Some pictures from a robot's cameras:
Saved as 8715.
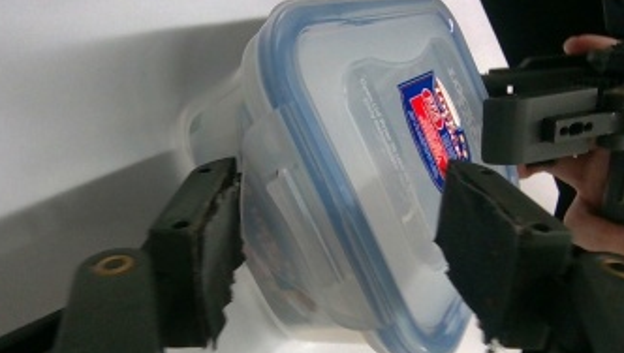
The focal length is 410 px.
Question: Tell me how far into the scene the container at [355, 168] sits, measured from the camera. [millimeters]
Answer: about 93 millimetres

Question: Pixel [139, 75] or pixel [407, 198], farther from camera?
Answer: pixel [139, 75]

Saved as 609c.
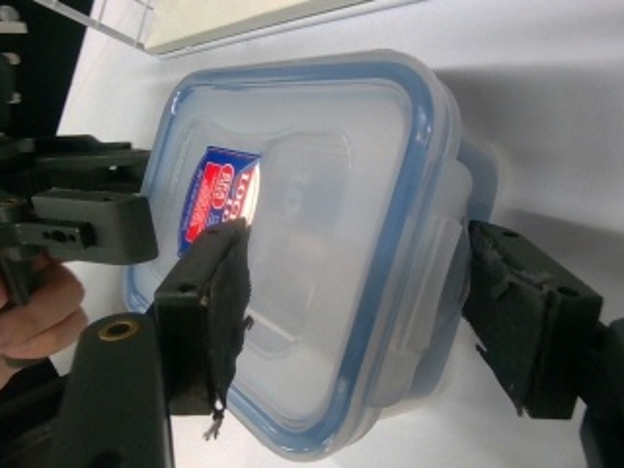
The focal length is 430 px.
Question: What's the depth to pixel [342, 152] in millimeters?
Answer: about 83 millimetres

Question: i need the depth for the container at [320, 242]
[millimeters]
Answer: about 82 millimetres

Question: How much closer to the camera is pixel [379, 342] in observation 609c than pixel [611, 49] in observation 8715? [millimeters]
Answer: 129 millimetres

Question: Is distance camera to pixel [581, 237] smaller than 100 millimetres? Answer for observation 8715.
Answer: no

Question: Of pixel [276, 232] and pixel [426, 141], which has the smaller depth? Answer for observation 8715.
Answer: pixel [276, 232]

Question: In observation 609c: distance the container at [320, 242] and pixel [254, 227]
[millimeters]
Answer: about 21 millimetres

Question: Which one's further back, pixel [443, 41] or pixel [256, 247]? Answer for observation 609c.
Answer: pixel [443, 41]

